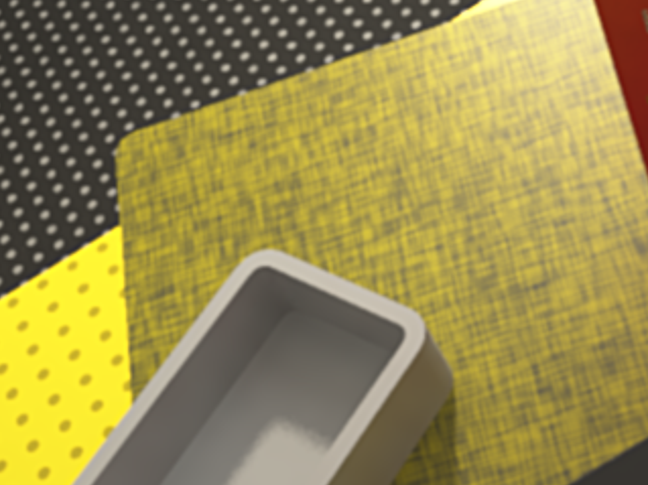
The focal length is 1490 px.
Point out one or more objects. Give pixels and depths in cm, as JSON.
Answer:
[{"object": "tray", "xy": [248, 463], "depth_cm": 61.3}]

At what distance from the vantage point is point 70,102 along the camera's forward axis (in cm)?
182.5

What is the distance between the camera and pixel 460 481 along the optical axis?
576 mm

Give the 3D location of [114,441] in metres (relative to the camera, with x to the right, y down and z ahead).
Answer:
(-0.081, 0.078, 0.598)

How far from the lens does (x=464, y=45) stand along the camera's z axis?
0.70 metres

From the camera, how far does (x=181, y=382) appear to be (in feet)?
2.00

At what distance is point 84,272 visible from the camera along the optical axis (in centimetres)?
70.9

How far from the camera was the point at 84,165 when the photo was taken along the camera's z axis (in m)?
1.75

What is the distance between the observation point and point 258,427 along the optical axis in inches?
24.45

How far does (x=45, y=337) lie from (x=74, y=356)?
2.0cm

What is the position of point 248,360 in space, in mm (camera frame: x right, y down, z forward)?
(-31, 50, 640)

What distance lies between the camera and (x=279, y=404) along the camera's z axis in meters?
0.62
